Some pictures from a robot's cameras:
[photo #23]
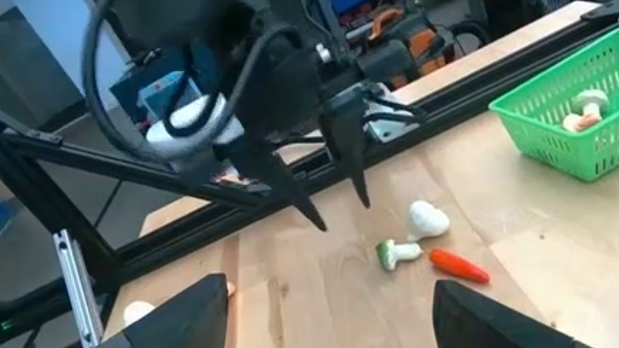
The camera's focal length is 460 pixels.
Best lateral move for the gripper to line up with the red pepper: right.
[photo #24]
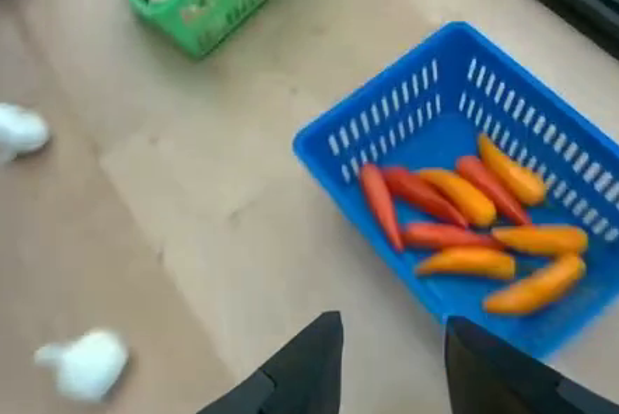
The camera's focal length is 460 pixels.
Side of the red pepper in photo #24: right.
